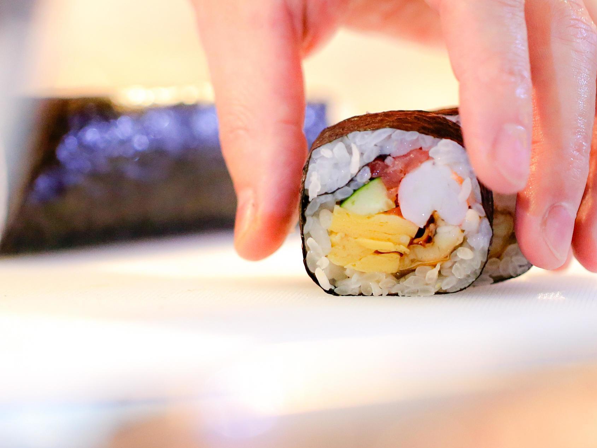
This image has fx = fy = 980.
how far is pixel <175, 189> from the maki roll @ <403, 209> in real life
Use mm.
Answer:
The distance from the maki roll @ <403, 209> to pixel <175, 189> is 132 millimetres.
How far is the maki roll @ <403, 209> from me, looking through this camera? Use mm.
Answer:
From where the picture was taken, the maki roll @ <403, 209> is about 242 millimetres away.
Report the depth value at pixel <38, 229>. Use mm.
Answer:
From the viewpoint of this photo, pixel <38, 229> is 324 millimetres away.
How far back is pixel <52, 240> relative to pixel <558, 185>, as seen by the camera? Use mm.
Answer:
The extra depth of pixel <52, 240> over pixel <558, 185> is 94 millimetres.
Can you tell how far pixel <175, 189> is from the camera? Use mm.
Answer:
The scene depth at pixel <175, 189> is 355 millimetres.
